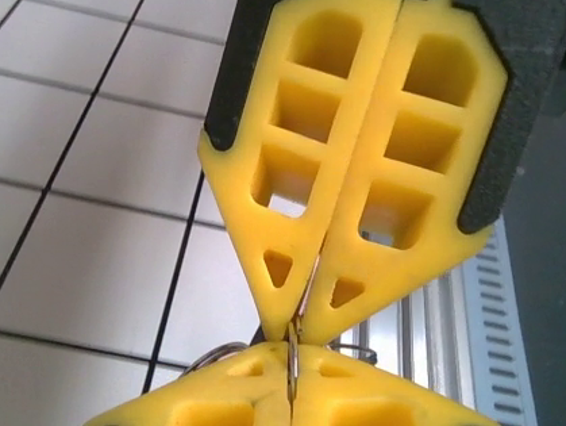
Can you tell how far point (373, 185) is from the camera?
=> I'd estimate 9.0 cm.
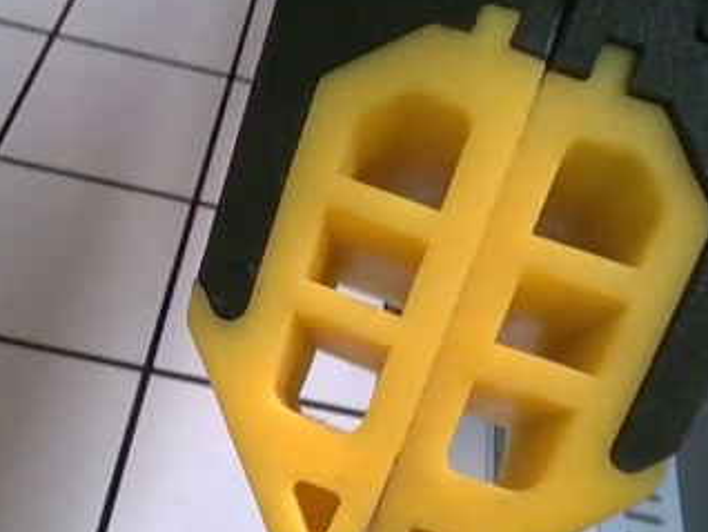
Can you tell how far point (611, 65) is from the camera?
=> I'd estimate 8.3 cm.
